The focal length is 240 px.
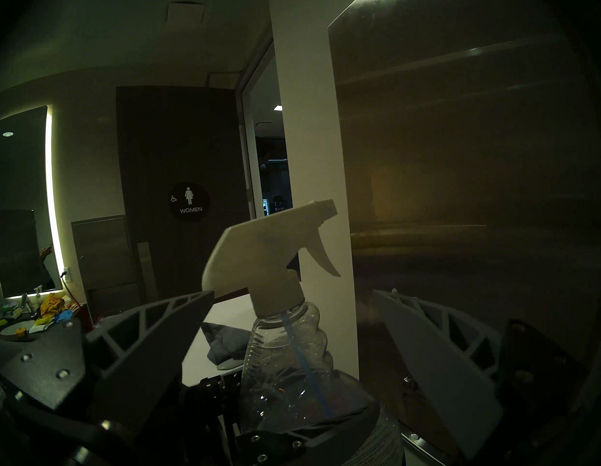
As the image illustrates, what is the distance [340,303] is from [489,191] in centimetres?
31.0

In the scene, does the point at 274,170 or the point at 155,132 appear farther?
the point at 274,170

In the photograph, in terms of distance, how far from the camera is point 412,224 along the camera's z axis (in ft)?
0.881

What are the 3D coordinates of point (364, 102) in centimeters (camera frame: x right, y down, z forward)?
(8.5, -17.1, 29.7)

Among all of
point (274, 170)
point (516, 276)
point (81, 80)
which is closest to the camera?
point (516, 276)

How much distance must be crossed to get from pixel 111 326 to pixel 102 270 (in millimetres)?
2110

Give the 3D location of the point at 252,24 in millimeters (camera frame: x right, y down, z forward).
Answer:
(-313, -1376, 1342)

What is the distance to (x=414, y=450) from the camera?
11.49 inches

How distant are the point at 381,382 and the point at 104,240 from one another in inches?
79.71

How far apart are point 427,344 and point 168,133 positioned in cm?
196.7

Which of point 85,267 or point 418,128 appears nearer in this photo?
point 418,128

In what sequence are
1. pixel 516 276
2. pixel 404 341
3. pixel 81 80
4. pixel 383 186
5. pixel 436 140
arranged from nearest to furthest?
pixel 404 341, pixel 516 276, pixel 436 140, pixel 383 186, pixel 81 80

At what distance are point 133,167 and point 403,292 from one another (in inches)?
71.83

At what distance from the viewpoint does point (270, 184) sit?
13.146ft

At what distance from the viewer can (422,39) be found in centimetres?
20.7

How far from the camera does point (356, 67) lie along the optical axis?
0.971 ft

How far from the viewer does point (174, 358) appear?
7.9 centimetres

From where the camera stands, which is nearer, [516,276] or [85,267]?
[516,276]

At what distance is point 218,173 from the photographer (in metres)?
1.799

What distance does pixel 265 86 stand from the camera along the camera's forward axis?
235.1 centimetres

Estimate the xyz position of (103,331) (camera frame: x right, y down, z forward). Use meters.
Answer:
(-0.060, 0.030, 0.061)

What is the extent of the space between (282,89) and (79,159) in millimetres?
1788

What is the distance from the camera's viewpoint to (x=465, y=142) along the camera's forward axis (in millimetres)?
199
